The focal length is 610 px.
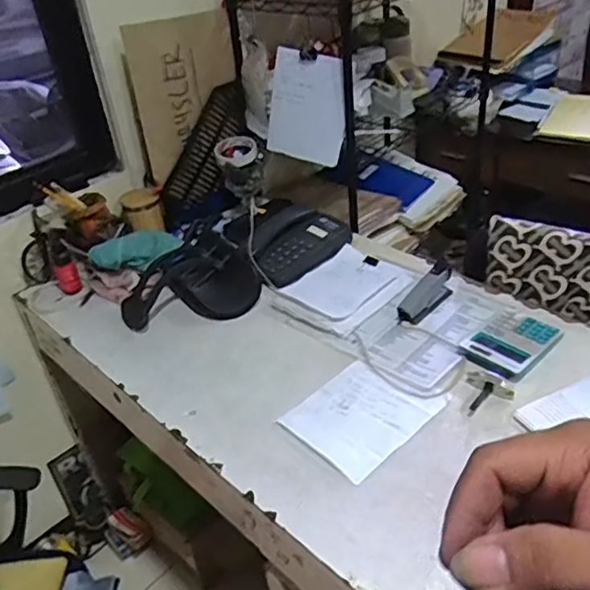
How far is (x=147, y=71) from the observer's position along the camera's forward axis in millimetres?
1209

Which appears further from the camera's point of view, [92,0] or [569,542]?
[92,0]

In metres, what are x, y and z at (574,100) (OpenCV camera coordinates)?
(0.845, -0.587, 1.857)

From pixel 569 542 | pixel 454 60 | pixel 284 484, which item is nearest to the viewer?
pixel 569 542

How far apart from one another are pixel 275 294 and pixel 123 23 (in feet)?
1.94

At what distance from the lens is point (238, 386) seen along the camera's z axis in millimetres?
985

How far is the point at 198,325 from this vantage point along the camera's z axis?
1.12m

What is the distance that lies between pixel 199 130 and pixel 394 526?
917 mm

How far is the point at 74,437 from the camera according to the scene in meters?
1.50

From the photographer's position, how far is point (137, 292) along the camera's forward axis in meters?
1.15

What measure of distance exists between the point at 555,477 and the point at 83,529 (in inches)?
61.70

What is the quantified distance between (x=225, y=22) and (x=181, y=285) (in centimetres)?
55.5

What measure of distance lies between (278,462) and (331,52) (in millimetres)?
790

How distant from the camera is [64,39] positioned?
1.19m

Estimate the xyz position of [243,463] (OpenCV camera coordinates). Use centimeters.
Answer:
(-7.1, 23.4, 85.3)

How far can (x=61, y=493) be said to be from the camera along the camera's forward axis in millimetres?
1570

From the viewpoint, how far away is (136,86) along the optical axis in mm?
1219

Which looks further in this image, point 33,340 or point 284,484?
point 33,340

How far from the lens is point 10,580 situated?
1020mm

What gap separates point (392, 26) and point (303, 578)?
1.37 meters

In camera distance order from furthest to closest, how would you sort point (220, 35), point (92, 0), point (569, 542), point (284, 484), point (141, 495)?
point (141, 495) → point (220, 35) → point (92, 0) → point (284, 484) → point (569, 542)

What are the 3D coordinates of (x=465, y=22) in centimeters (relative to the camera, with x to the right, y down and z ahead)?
(40.1, -64.1, 144.7)
